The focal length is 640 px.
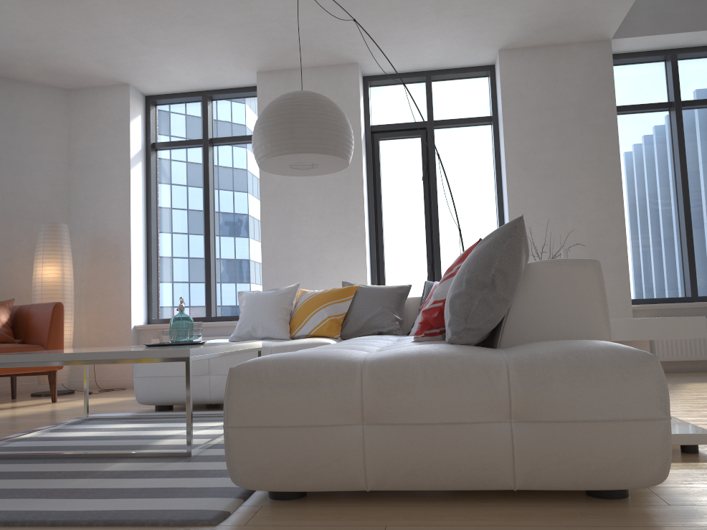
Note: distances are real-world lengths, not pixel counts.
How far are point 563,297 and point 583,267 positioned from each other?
0.42 ft

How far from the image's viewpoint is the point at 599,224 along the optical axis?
5.64m

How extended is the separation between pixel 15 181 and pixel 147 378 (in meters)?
3.08

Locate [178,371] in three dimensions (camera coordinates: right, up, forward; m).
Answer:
(-1.13, -0.69, 4.10)

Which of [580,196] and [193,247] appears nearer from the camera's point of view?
[580,196]

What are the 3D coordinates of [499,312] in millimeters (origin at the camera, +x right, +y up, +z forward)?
(492, -160, 2144)

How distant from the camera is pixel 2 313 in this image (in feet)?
16.7

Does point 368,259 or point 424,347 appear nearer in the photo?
point 424,347

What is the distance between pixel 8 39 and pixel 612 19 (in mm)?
5060

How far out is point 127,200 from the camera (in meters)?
6.23

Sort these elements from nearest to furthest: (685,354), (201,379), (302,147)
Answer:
(302,147) < (201,379) < (685,354)

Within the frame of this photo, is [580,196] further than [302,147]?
Yes

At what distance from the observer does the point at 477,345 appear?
314 centimetres

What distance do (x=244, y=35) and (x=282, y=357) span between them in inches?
165

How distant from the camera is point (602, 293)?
7.36 feet

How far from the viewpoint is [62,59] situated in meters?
5.72

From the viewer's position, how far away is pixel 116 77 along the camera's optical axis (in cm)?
616

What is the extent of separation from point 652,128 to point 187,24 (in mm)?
4362

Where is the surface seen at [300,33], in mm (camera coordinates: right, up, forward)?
(-453, 1964, 5402)

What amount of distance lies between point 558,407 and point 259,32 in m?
4.53

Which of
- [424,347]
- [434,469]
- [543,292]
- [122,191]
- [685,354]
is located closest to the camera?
[434,469]

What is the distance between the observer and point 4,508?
6.15 feet

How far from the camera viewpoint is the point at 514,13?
17.1 feet
